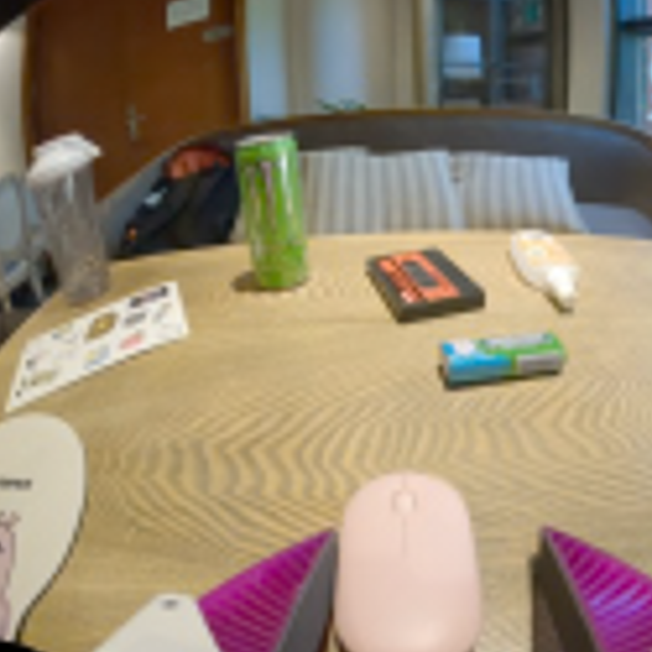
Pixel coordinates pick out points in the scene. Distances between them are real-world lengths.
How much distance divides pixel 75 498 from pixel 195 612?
0.652 ft

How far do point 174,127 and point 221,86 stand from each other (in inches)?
16.52

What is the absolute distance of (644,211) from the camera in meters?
1.128

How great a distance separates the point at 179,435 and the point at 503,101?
263.9 centimetres

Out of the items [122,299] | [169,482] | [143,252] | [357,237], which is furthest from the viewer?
[143,252]

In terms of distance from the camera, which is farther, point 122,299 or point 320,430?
point 122,299

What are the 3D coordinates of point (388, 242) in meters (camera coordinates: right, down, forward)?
(0.072, -0.101, 0.538)

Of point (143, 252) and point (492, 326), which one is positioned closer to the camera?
point (492, 326)

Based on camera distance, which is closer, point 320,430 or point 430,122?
point 320,430

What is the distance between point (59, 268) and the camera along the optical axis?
0.507 metres

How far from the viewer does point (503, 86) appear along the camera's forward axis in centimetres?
223.0

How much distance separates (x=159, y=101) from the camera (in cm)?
271.2

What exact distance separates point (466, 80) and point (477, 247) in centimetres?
214.8

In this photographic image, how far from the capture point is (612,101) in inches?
67.51

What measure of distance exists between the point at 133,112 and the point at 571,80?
2801mm

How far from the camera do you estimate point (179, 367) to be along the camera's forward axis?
1.183 ft

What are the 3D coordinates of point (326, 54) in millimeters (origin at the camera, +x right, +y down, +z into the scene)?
(-92, -1666, 2457)

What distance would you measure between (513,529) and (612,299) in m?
0.279

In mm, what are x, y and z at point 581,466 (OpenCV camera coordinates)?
(137, 77, 213)

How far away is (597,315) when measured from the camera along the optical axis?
344 millimetres

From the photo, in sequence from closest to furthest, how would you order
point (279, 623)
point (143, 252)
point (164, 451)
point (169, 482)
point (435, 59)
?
point (279, 623), point (169, 482), point (164, 451), point (143, 252), point (435, 59)

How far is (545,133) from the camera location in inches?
49.08

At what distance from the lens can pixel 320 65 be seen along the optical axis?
2.485 metres
